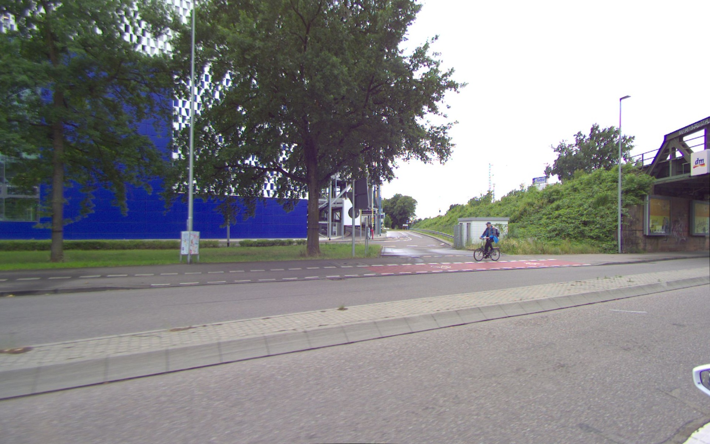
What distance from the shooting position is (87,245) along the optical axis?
2195 centimetres

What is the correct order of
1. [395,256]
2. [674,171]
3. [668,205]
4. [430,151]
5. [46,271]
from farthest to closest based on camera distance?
[668,205], [674,171], [430,151], [395,256], [46,271]

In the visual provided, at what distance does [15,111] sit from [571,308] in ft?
75.3

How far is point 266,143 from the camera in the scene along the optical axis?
17.0 meters

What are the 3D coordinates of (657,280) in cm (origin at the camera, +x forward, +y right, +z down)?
(925, 761, 136)

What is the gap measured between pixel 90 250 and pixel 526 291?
2196 cm

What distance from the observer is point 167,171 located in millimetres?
17074

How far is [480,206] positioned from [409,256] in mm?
56205

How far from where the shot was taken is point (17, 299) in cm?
770

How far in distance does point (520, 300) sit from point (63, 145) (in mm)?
18430

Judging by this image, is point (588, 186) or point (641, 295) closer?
point (641, 295)

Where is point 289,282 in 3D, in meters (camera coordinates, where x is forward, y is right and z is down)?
(10.39, -1.95, 1.58)

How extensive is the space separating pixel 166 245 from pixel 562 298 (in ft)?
78.1

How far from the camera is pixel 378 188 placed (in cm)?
5563

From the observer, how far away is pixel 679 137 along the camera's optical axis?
26098mm

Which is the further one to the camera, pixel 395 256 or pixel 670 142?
pixel 670 142

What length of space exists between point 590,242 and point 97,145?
2962 cm

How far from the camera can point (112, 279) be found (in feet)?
32.8

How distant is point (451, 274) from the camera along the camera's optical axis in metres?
12.2

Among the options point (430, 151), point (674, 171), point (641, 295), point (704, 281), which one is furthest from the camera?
point (674, 171)

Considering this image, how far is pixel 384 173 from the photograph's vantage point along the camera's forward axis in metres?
25.7

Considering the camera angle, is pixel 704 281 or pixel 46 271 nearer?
pixel 704 281

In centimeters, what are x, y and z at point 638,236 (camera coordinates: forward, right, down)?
(2646, 2040, 81)
